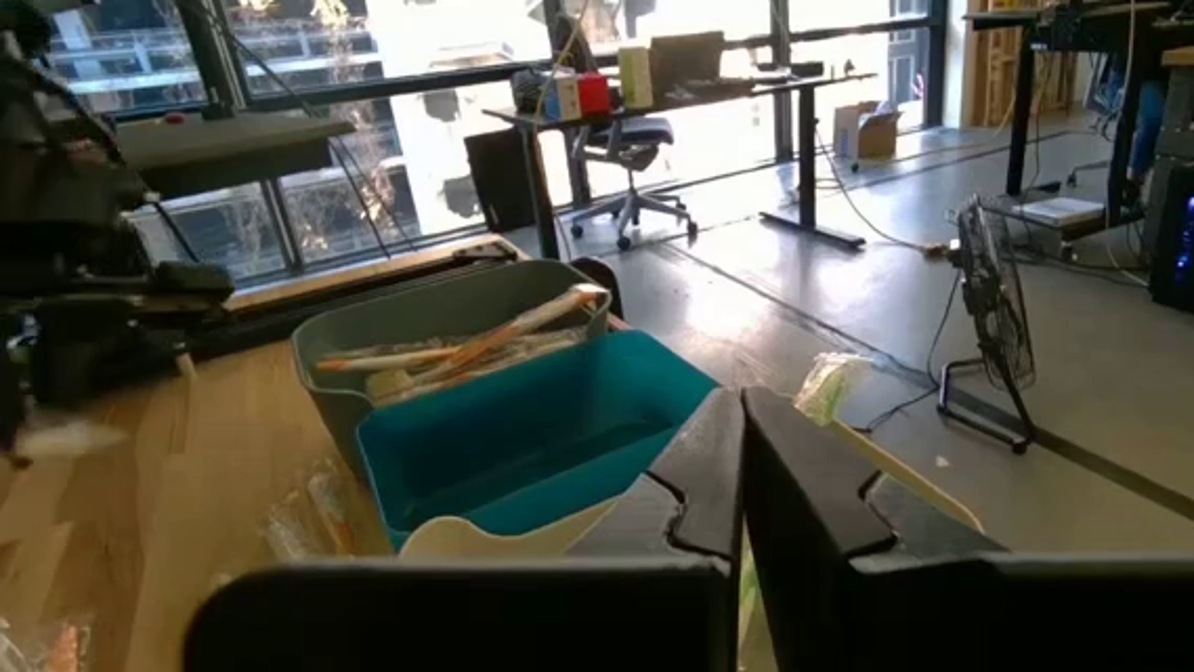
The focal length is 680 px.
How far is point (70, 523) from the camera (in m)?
0.42
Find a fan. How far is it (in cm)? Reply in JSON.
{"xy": [991, 284], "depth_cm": 176.5}
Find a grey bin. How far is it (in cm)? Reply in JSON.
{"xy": [473, 303], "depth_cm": 54.7}
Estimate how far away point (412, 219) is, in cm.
356.1
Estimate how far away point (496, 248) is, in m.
0.81
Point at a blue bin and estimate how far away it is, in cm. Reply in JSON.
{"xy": [510, 450], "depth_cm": 43.6}
